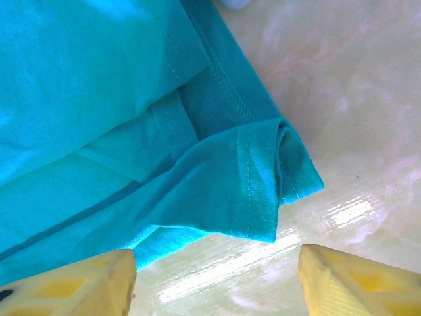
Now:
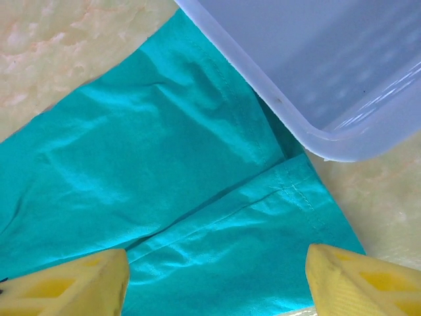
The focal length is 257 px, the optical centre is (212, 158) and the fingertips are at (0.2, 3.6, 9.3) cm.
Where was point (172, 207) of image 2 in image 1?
[65, 121]
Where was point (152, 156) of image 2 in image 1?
[31, 56]
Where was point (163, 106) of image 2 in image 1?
out of view
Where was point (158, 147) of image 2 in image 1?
[36, 43]
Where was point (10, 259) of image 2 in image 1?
out of view
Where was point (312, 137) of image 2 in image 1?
out of view
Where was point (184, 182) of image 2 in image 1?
[76, 86]
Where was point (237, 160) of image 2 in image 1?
[139, 45]
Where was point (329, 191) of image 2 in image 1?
[259, 81]
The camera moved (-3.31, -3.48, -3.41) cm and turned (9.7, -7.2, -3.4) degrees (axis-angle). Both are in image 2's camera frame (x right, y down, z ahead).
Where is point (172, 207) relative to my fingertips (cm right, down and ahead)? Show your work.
Same point in image 1: (65, 121)
Lens distortion: small
Without the rotation = (65, 121) rotated by (-9.7, 7.2, 3.4) degrees = (108, 159)
Disparity in x = 108 - 172 = -64 px
Pixels from centre = 108 - 212 = -104 px
Depth = (focal length · move right - pixels from centre · move ahead) / disparity = (257 · (-3.31) - (-104) · (-3.41)) / (-64) = (-850.67 - 354.64) / (-64) = -1205.31 / (-64) = 18.8 cm
Right of the camera = (x - centre x) · depth / focal length = (172 - 212) · 18.8 / 257 = -2.9 cm
Down from the camera = (y - centre y) · depth / focal length = (207 - 158) · 18.8 / 257 = 3.6 cm
Offset = (right, down, depth) - fingertips = (-2.9, 3.6, 18.8) - (0.2, 3.6, 9.3) = (-3.1, 0.0, 9.5) cm
Would closing now pinch that exact spot? no
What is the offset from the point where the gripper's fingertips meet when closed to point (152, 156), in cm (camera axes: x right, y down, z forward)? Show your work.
Same point in image 1: (31, 56)
Lens distortion: small
Without the rotation = (31, 56) rotated by (-9.7, 7.2, 3.4) degrees = (87, 101)
Disparity in x = 87 - 152 = -65 px
Pixels from centre = 87 - 212 = -125 px
Depth = (focal length · move right - pixels from centre · move ahead) / disparity = (257 · (-3.31) - (-125) · (-3.41)) / (-65) = (-850.67 - 426.25) / (-65) = -1276.92 / (-65) = 19.6 cm
Right of the camera = (x - centre x) · depth / focal length = (152 - 212) · 19.6 / 257 = -4.6 cm
Down from the camera = (y - centre y) · depth / focal length = (156 - 158) · 19.6 / 257 = -0.2 cm
Offset = (right, down, depth) - fingertips = (-4.6, -0.2, 19.6) - (0.2, 3.6, 9.3) = (-4.8, -3.8, 10.3) cm
Would closing now pinch that exact spot? no
